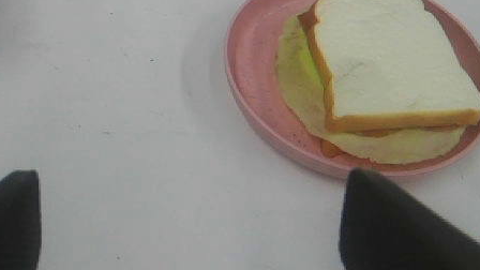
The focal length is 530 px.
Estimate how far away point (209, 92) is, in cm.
44.2
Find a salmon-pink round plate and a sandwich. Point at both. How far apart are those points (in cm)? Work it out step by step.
Salmon-pink round plate: at (255, 30), depth ≈ 47.1 cm
Sandwich: at (372, 78), depth ≈ 38.7 cm
Offset in the image plane ≈ 8.5 cm
Depth offset = 47.1 − 38.7 = 8.4 cm
Straight-line distance = √(offset in the image plane² + depth offset²) = √(8.5² + 8.4²) = 12.0 cm
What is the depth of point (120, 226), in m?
0.368
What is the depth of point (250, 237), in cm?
36.5
